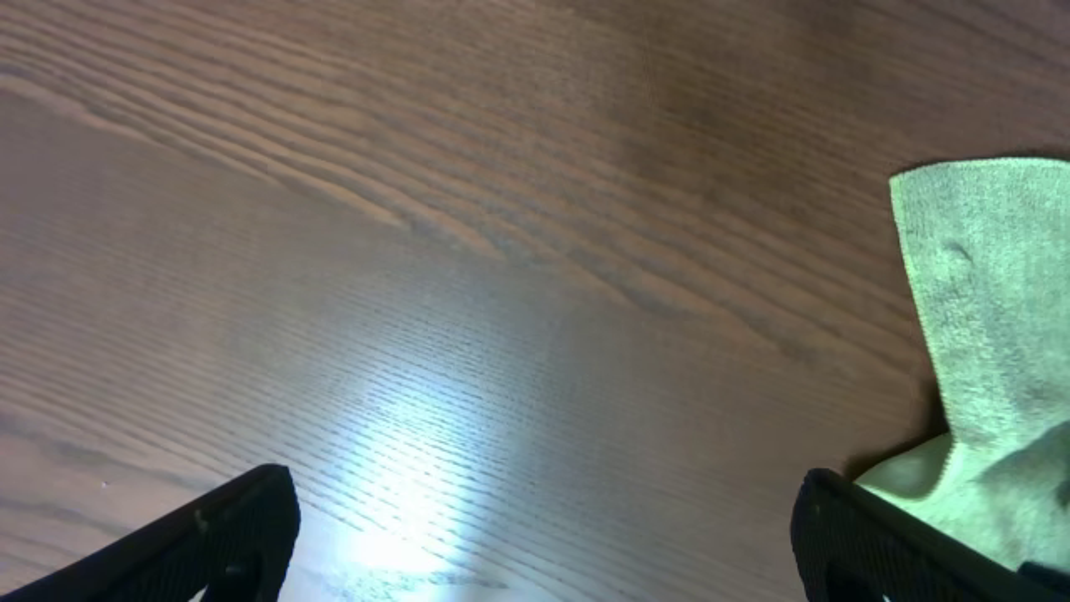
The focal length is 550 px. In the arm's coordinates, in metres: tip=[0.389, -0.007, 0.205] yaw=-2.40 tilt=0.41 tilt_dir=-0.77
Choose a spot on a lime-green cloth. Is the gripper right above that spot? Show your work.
Lime-green cloth: at (982, 209)
Going straight down, the gripper lands at: (546, 343)
Gap right in the picture ≈ 0.237 m
Gap up in the picture ≈ 0.076 m
Picture right, in the arm's axes = (cos(yaw), sin(yaw)) = (cos(-2.40), sin(-2.40)) = (-0.737, -0.675)
Picture up, in the arm's axes = (-sin(yaw), cos(yaw)) = (0.675, -0.737)
Move = gap right × picture right + gap up × picture up = 0.237 × (-0.737, -0.675) + 0.076 × (0.675, -0.737) = (-0.123, -0.216) m
Goal = tip + move = (0.389, -0.007) + (-0.123, -0.216) = (0.266, -0.223) m
Distance to move = √((-0.123)² + (-0.216)²) = 0.249 m
Lined up (within 0.02 m)? 0.249 ≥ 0.02, so no
